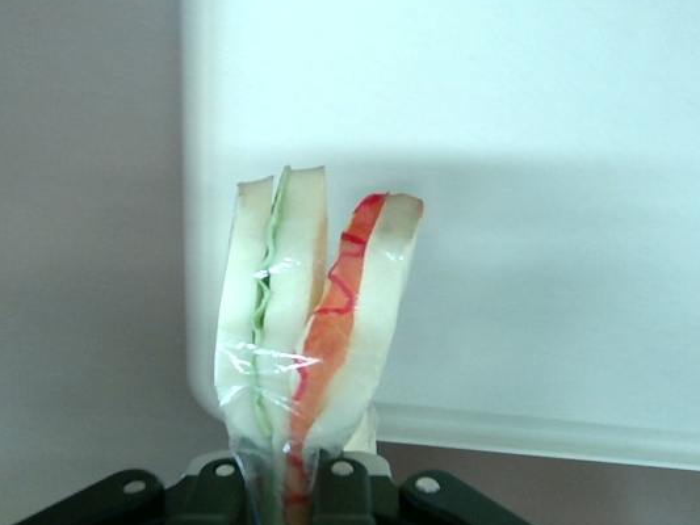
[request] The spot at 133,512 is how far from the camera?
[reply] 4.0 in or so.
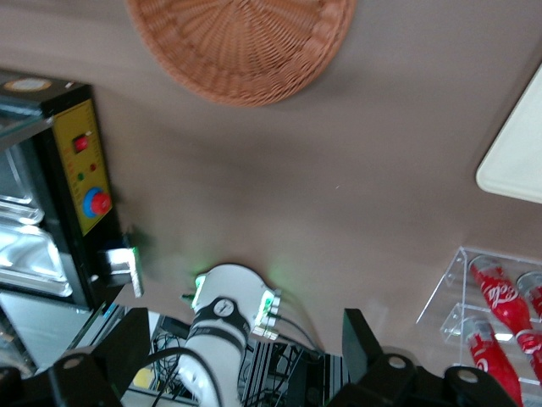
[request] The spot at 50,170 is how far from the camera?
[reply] 20.0 in or so.
